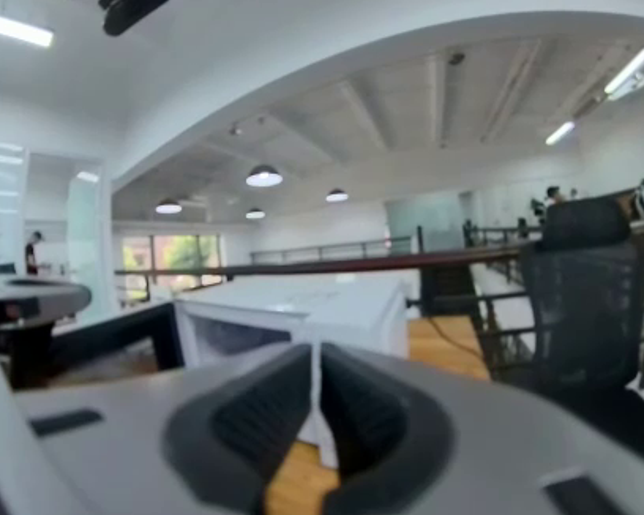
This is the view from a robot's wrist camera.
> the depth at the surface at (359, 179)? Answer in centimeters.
~514.7cm
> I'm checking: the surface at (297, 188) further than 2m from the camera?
Yep
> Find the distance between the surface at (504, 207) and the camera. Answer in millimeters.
~4181mm
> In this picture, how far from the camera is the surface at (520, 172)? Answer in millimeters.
~3963mm
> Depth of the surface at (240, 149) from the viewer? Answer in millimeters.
~4131mm
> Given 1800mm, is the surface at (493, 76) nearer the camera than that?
Nope
